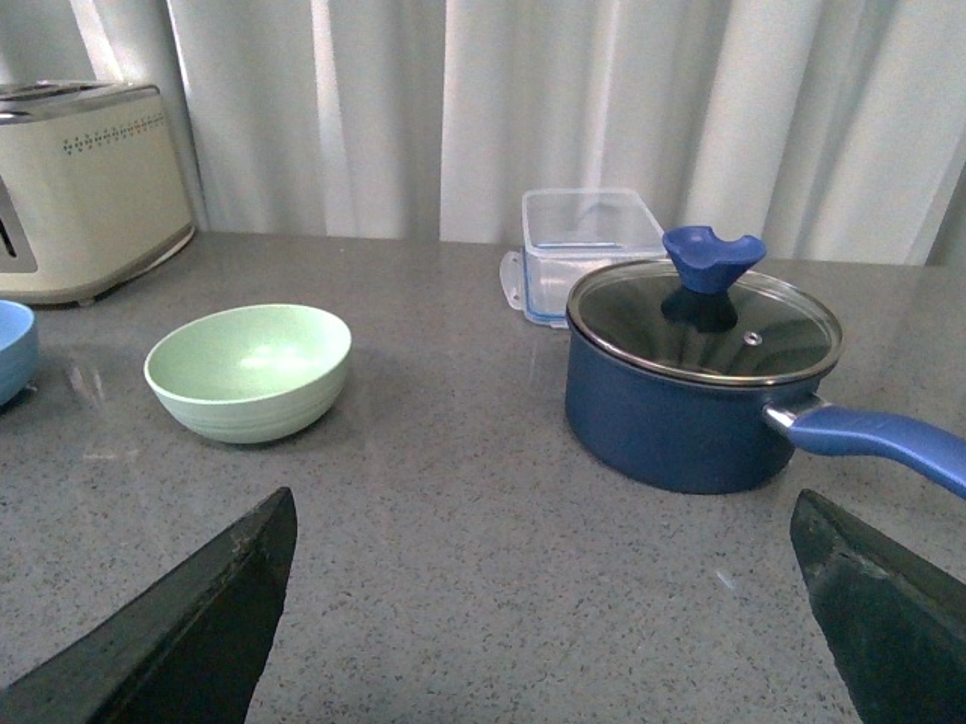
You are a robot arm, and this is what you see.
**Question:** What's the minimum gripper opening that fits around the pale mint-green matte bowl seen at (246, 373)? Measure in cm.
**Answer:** Maybe 12 cm.

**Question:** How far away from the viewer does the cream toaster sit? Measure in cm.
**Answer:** Around 58 cm.

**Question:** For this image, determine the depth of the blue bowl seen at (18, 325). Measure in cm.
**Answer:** The camera is 45 cm from the blue bowl seen at (18, 325).

